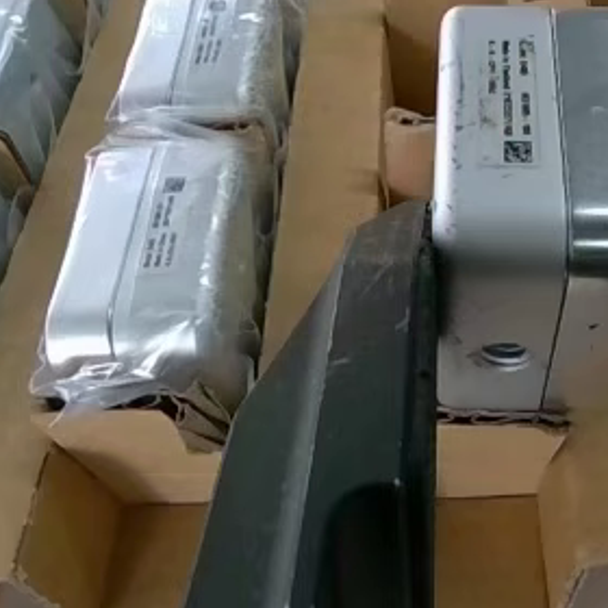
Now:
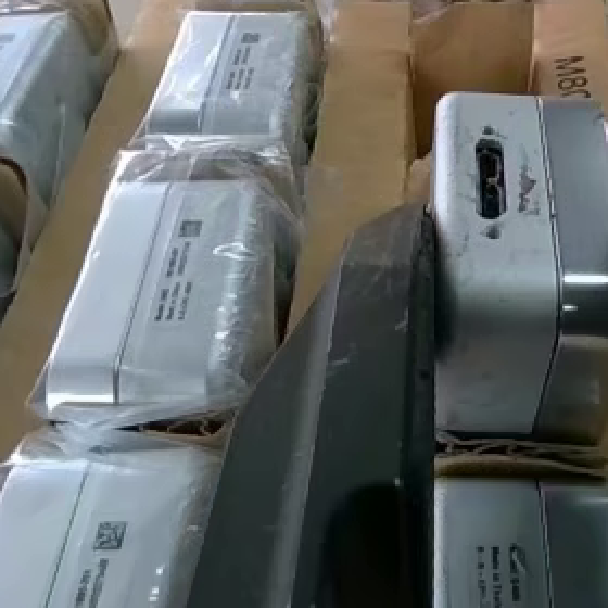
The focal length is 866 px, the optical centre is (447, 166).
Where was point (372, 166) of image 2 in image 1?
out of view
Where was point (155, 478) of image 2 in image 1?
[212, 150]
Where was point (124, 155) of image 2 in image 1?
out of view
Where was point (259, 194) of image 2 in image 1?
out of view
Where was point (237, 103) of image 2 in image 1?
out of view
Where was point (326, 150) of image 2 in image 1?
out of view
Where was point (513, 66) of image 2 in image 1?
out of view
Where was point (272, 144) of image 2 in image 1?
out of view
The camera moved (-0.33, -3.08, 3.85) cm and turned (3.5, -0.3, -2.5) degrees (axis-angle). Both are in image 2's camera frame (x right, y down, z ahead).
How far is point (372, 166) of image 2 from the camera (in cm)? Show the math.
Same point in image 1: out of view, so can't triangulate
Depth by eye: about 15.1 cm
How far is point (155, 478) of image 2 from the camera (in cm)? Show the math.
Same point in image 1: (212, 150)
Lens distortion: small
With the camera's turn undone = (212, 150) rotated by (-3.5, 0.3, 2.5) degrees = (217, 193)
Disparity in y = 193 - 478 = -285 px
Pixels from centre = 193 - 166 = 27 px
Depth = (focal length * move down - pixels from centre * move ahead) / disparity = (866 * (-3.08) - 27 * 3.85) / (-285) = (-2667.28 - 103.95) / (-285) = -2771.23 / (-285) = 9.7 cm
